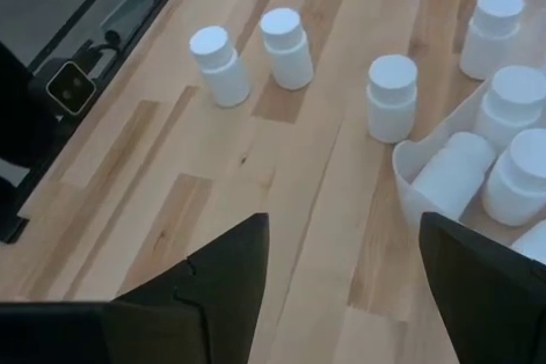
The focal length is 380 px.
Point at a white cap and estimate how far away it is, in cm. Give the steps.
Pixel: (392, 74)
Edges: (392, 55), (392, 104)
Size in pixels = 104 - 55 = 49 px
Real size: about 3.9 cm
Distance = focal length * real size / size in pixels = 380 * 3.9 / 49 = 30.2 cm
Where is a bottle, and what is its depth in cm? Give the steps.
Pixel: (283, 33)
Edges: (277, 8), (297, 88)
Size in pixels = sqrt((297 - 277)^2 + (88 - 8)^2) = 82 px
Real size: about 7.6 cm
Distance = focal length * real size / size in pixels = 380 * 7.6 / 82 = 35.2 cm
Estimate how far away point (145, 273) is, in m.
0.301
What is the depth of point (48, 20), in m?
2.086
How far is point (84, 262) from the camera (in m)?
0.314
